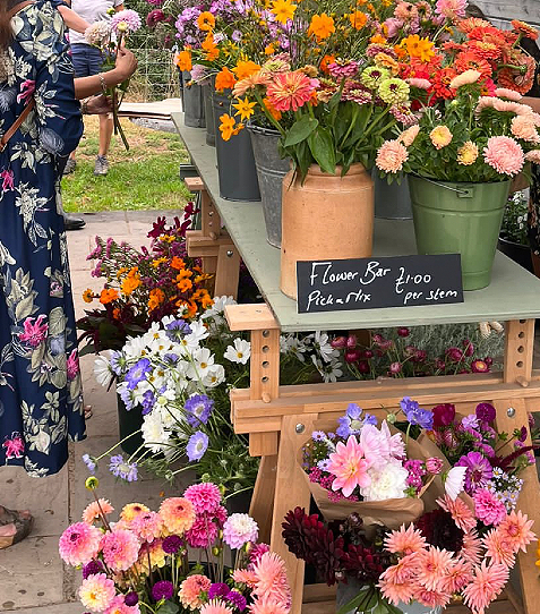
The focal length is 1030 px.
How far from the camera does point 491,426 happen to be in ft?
7.11

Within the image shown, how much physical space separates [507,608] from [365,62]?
4.34ft

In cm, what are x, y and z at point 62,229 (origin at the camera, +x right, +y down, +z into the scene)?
(-57, -21, 279)

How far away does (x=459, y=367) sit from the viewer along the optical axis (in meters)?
2.49

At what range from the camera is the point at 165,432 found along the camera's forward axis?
2.53 metres

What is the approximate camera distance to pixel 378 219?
2403 mm

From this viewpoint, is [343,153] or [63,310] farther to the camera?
[63,310]

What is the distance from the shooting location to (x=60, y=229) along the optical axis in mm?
2743

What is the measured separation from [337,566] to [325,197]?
69 cm

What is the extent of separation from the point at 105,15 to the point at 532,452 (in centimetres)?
186

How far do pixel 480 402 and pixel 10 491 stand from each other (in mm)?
1770

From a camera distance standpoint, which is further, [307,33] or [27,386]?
[27,386]

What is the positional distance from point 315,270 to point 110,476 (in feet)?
5.69

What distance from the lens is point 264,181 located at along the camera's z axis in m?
2.16

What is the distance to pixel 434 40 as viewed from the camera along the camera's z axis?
2.23 metres

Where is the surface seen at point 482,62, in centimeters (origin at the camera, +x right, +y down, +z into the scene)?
(42, -48, 202)

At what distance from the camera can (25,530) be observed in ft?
9.85

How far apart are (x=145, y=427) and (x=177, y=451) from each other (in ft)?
0.34

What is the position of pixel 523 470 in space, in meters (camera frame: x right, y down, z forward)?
(0.53, 0.34, 2.17)

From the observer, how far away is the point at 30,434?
277 centimetres
